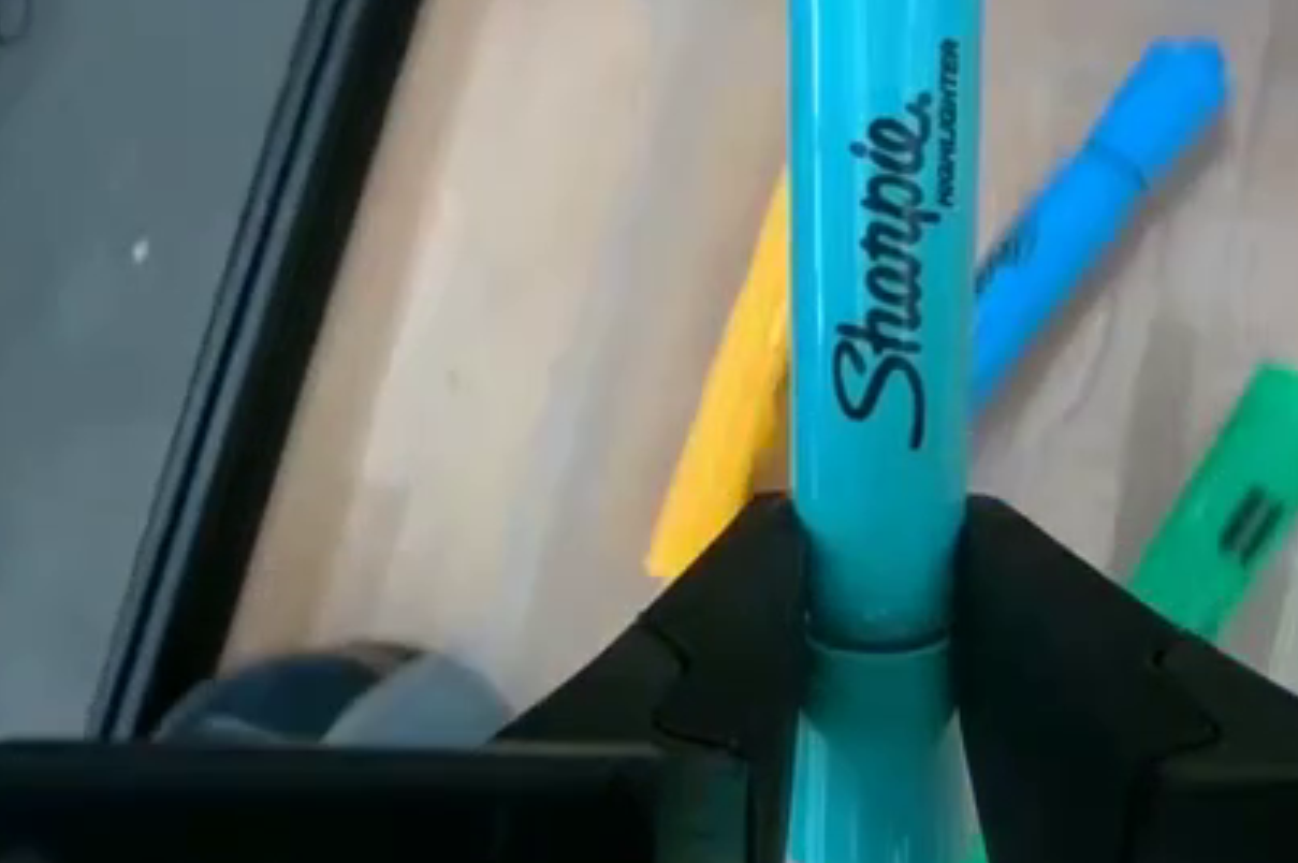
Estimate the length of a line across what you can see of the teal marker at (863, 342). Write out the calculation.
True size ≈ 1.6 cm
Endpoints: (793, 341), (970, 345)
Size in the image = √((970 - 793)² + (345 - 341)²) = 177 px
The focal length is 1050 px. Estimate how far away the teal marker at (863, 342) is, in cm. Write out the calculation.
Distance = focal length × true size / size in the image = 1050 × 1.6 / 177 = 9.5 cm
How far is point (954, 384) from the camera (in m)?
0.093
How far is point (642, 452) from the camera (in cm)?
24.9
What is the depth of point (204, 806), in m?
0.035
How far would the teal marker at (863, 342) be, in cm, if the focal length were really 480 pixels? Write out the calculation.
Distance = focal length × true size / size in the image = 480 × 1.6 / 177 = 4.3 cm
